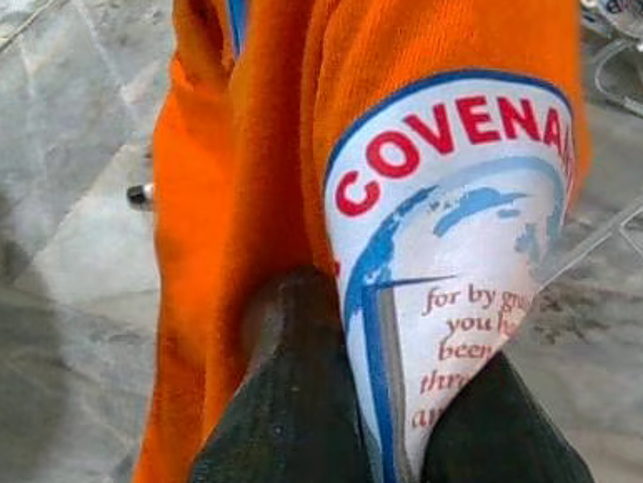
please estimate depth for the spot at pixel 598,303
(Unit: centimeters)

about 126.1 cm

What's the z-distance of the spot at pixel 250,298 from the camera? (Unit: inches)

about 3.7 in

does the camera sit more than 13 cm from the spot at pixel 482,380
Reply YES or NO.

NO

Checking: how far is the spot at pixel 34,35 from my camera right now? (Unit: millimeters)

about 1255 mm

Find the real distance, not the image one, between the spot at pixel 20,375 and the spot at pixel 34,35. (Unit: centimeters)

about 67.1 cm

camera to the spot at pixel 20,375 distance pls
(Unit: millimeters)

about 897 mm

